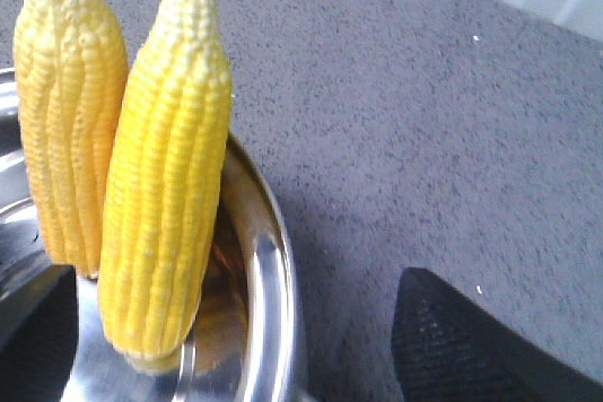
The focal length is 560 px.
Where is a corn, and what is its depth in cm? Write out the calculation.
Pixel: (169, 146)
Edge pixels: (113, 154), (221, 170)
Size in pixels = √((221 − 113)² + (170 − 154)²) = 109 px
Actual size ≈ 4.3 cm
Distance = focal length × actual size / size in pixels = 560 × 4.3 / 109 = 22.1 cm
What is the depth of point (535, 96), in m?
0.43
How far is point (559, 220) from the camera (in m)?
0.37
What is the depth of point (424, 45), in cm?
46.1
